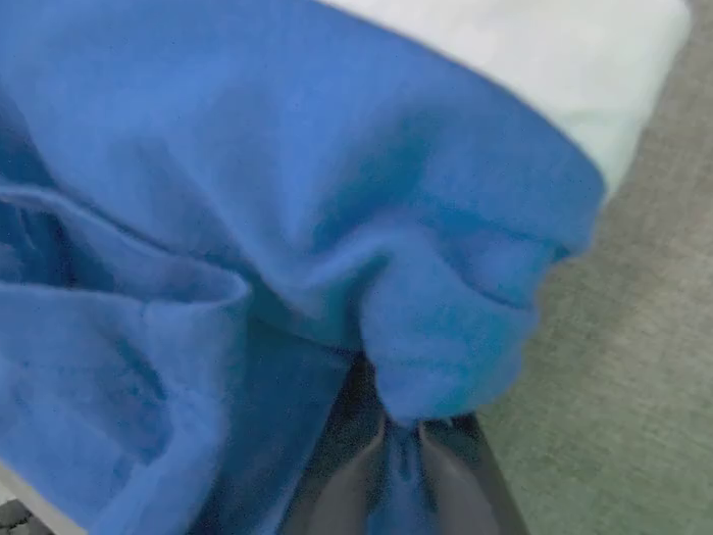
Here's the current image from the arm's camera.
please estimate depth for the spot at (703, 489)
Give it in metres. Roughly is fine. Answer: 0.09
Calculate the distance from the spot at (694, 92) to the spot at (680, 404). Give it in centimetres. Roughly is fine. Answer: 6
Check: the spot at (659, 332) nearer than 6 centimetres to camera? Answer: no
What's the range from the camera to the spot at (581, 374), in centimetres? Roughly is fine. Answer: 10
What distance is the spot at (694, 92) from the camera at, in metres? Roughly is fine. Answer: 0.10
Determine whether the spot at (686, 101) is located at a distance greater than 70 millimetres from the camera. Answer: yes
